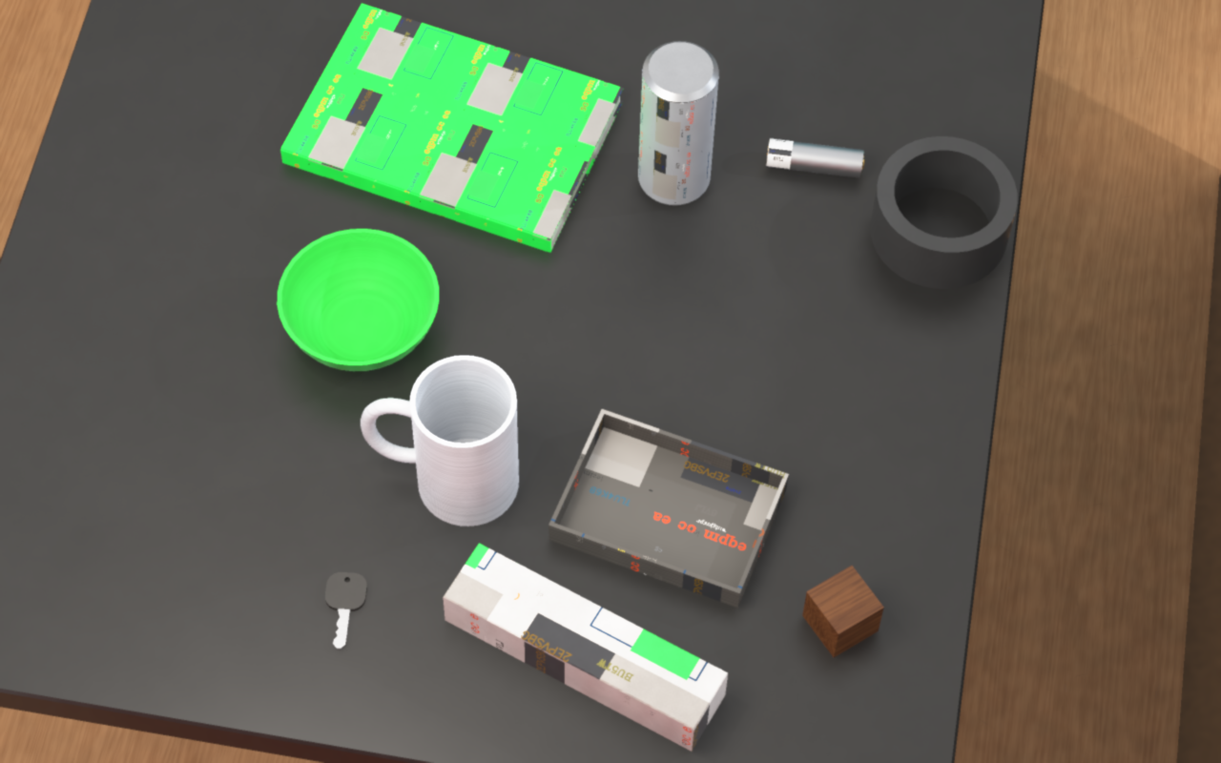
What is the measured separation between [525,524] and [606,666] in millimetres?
139

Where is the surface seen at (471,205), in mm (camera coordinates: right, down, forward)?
(-100, -127, 1929)

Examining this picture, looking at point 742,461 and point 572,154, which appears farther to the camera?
point 572,154

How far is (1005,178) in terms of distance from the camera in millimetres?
1911

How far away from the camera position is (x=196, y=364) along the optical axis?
187.8 cm

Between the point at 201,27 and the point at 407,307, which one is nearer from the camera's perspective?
the point at 407,307

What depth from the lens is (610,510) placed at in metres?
1.821

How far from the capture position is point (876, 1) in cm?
205.2

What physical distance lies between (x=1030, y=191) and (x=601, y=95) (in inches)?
38.61

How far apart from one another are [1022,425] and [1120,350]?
14.1 centimetres

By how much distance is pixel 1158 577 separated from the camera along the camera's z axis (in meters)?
2.618

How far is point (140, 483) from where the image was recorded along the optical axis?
1829mm

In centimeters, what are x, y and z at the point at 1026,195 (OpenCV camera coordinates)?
(44.4, -19.9, 284.7)

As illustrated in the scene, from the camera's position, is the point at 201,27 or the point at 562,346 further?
the point at 201,27

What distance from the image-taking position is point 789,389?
1.875m

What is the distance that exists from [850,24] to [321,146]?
1.367 feet

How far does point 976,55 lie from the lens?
202.7cm
